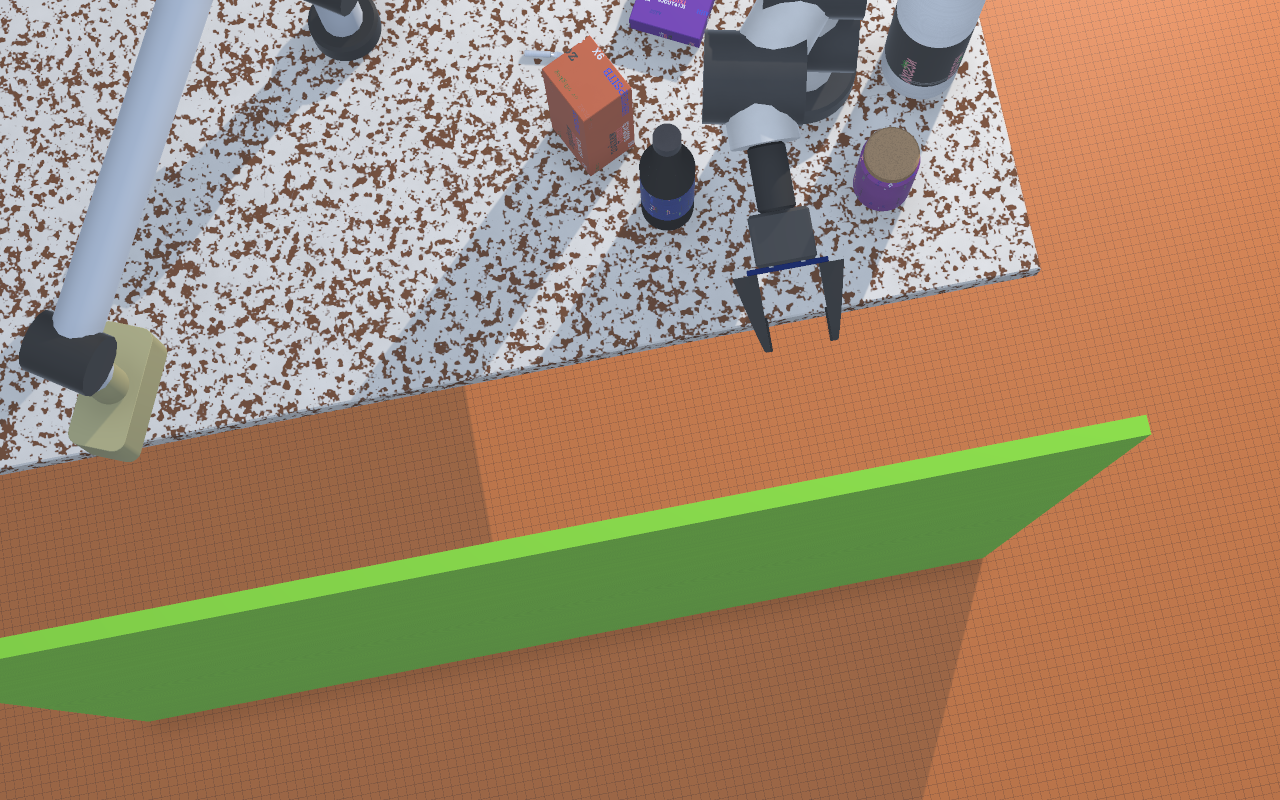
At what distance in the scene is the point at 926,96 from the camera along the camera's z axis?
2.17 metres

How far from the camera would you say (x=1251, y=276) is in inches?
116.59

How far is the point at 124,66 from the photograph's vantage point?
220.7cm

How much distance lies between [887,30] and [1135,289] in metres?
0.94

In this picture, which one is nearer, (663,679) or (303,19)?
(303,19)

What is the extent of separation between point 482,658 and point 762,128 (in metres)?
1.18

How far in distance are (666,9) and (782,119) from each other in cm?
29.5

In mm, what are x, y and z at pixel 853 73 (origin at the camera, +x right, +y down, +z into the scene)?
(242, -370, 2155)

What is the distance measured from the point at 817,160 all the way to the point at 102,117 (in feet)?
2.70

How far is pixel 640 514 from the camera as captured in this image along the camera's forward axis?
186.3 centimetres

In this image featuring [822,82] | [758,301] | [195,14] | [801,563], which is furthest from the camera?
[801,563]

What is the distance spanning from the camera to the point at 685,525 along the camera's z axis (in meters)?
1.86

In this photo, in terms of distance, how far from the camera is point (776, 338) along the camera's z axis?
116.30 inches

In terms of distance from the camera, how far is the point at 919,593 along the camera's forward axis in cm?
287.2

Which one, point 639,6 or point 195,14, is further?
point 639,6

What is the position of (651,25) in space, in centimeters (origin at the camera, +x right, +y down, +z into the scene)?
(1.3, -42.9, 217.9)

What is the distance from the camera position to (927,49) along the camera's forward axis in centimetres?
203.9

